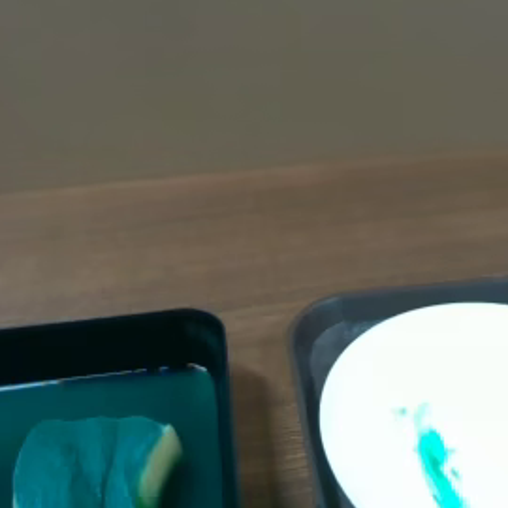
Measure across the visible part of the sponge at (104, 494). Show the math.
True size: about 6.0 cm
Edge pixels: (14, 494), (158, 494)
Apparent size = 158 - 14 = 144 px
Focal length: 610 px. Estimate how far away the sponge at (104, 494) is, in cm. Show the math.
Depth = focal length * true size / apparent size = 610 * 6.0 / 144 = 25.4 cm
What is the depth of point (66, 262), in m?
0.481
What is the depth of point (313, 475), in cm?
28.3
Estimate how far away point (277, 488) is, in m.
0.290
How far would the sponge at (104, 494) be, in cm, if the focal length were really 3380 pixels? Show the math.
Depth = focal length * true size / apparent size = 3380 * 6.0 / 144 = 140.8 cm
